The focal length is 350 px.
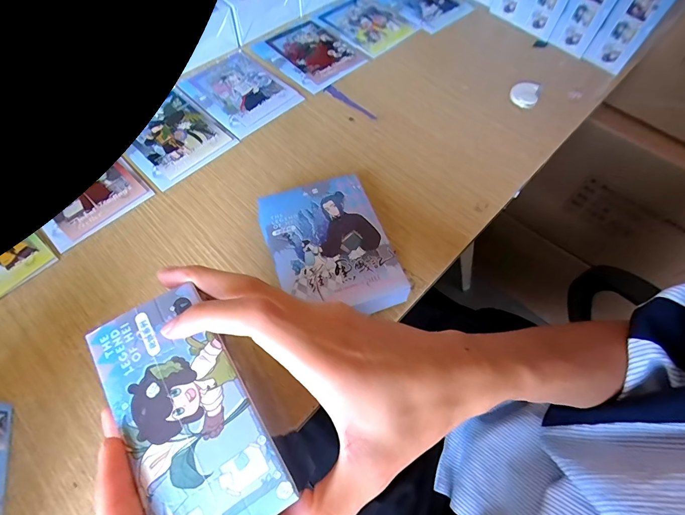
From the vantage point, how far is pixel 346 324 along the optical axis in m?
0.180

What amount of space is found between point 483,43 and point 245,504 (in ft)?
1.999

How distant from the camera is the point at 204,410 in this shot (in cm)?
15.6

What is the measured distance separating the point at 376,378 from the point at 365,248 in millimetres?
180

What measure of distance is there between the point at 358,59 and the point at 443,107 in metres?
0.139

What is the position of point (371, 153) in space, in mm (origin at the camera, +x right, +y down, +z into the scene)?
(36, -127, 425)

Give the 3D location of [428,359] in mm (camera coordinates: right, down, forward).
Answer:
(46, 55, 189)

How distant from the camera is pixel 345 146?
429 mm

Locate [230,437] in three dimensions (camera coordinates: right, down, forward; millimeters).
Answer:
(-48, 78, 151)

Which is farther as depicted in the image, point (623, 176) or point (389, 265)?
point (623, 176)

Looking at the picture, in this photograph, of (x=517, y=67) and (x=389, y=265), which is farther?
(x=517, y=67)

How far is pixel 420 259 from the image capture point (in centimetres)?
36.0

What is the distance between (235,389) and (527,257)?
32.72 inches

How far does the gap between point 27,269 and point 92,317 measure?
3.51 inches

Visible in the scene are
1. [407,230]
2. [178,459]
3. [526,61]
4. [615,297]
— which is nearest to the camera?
[178,459]

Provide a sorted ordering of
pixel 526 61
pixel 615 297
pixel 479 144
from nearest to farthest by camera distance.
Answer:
pixel 479 144
pixel 526 61
pixel 615 297

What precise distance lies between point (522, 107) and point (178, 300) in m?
0.472

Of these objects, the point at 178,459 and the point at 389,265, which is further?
the point at 389,265

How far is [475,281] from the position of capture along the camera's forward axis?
1.051 m

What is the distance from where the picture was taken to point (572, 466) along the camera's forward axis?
0.955 feet

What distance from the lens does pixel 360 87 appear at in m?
0.472

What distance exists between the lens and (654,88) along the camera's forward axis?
52.1 cm

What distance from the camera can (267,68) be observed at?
483mm
